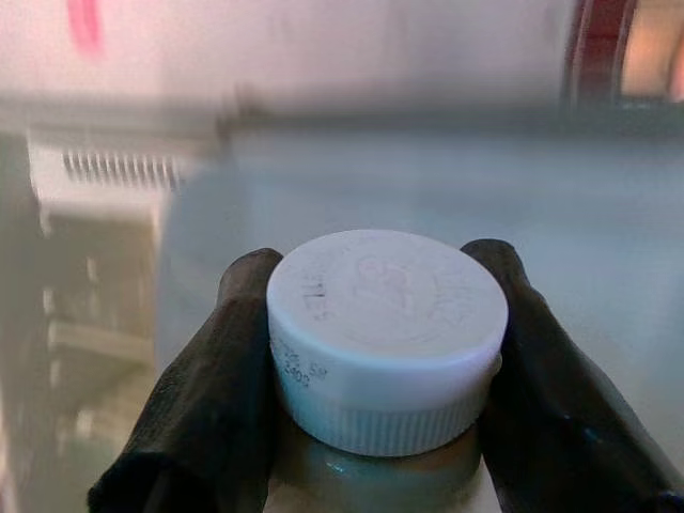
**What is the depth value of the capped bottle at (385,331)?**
The capped bottle at (385,331) sits about 60 mm away.

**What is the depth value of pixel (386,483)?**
Pixel (386,483) sits about 63 mm away.

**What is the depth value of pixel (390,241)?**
Pixel (390,241) sits about 79 mm away.

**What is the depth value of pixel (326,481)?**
Pixel (326,481) sits about 66 mm away.

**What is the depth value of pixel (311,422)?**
Pixel (311,422) sits about 64 mm away.

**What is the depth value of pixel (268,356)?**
Pixel (268,356) sits about 63 mm away.

